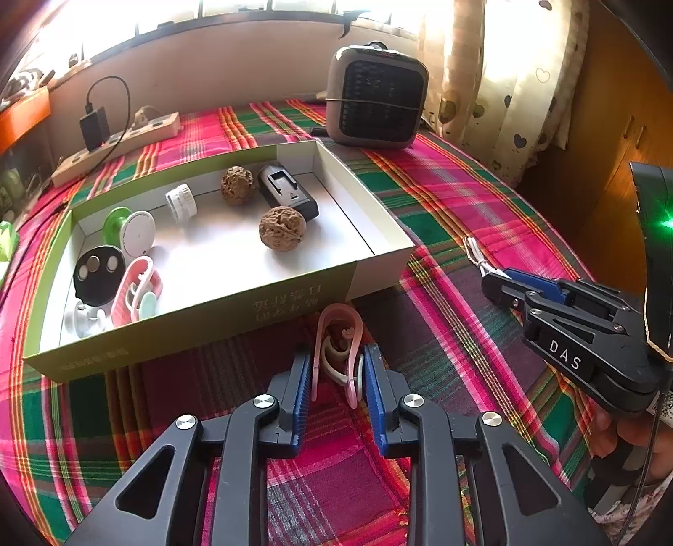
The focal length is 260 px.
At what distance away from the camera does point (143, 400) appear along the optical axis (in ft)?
0.320

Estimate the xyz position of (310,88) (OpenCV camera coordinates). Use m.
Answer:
(-0.055, -0.425, 0.439)

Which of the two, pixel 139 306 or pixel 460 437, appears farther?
pixel 139 306

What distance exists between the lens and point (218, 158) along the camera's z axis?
0.179 meters

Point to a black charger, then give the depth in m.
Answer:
(286, 191), 0.176 m

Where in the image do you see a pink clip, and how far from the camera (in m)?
(338,323), 0.129 m

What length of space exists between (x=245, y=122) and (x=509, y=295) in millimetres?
414

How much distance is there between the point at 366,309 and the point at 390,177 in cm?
16.7

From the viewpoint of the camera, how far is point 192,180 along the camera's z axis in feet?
0.596

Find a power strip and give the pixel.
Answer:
[117,145]

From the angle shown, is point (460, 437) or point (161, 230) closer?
point (460, 437)

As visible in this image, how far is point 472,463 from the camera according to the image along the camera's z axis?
2.30 inches

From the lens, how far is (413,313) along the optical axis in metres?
0.152

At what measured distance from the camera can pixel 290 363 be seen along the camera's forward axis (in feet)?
0.410

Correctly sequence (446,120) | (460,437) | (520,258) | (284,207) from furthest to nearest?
1. (446,120)
2. (520,258)
3. (284,207)
4. (460,437)

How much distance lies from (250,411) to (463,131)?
56.4cm

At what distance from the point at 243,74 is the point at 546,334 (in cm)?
59.8

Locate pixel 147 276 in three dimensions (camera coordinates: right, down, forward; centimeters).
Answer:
(-10.7, -0.5, 11.9)

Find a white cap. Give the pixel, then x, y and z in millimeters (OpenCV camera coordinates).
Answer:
(181,202), at (-112, -61, 158)

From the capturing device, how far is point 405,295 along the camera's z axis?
16.0 cm

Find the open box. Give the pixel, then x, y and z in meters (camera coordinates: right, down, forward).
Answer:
(378, 269), at (0.023, -0.009, 0.136)

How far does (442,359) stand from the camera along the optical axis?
0.445ft
